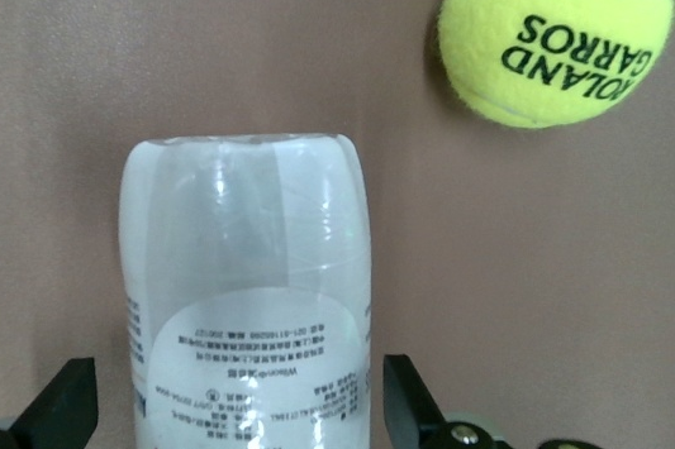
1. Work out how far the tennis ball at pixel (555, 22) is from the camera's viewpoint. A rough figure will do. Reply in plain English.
Approximately 14 cm.
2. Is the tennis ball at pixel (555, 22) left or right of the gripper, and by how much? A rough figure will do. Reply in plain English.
Approximately 9 cm to the right.
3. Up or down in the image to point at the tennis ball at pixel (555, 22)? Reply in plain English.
Up from the camera's view.
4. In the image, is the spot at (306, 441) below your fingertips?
Yes.
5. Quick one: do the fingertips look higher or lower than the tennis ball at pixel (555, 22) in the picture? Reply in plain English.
In the picture, the fingertips appear lower than the tennis ball at pixel (555, 22).
